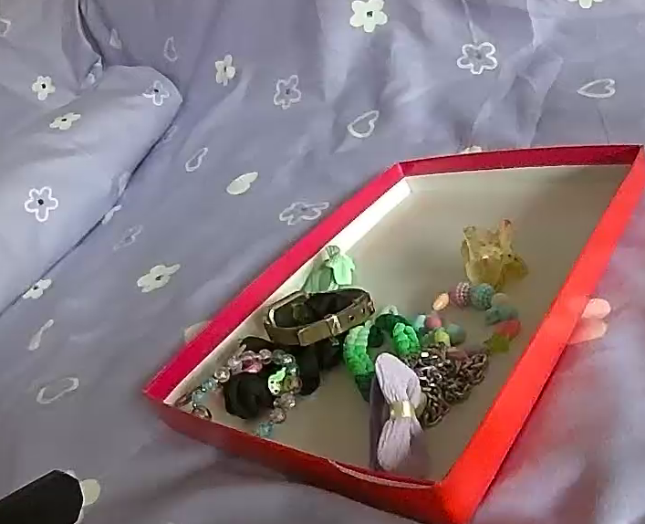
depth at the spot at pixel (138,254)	57 centimetres
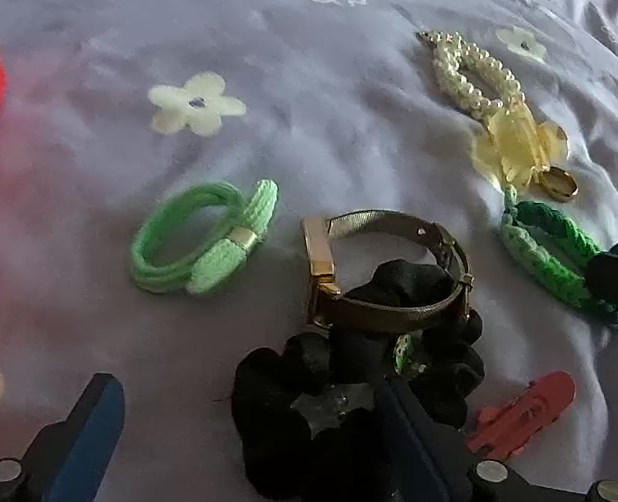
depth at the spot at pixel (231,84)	19 centimetres
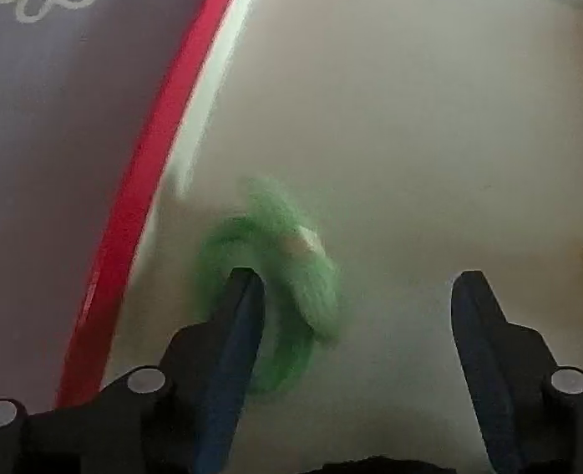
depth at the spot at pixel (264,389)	12 centimetres
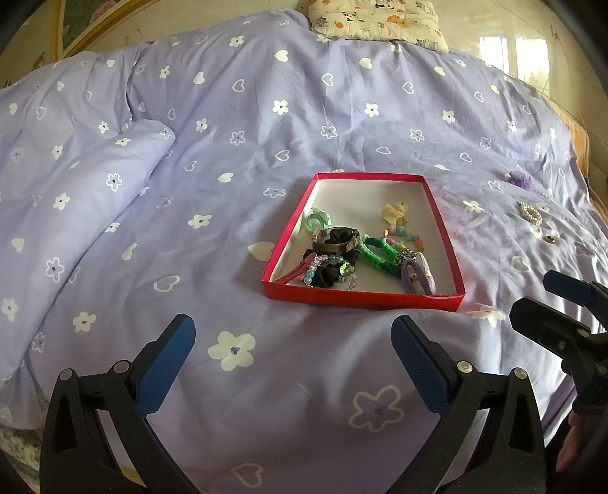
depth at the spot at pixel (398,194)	38 centimetres
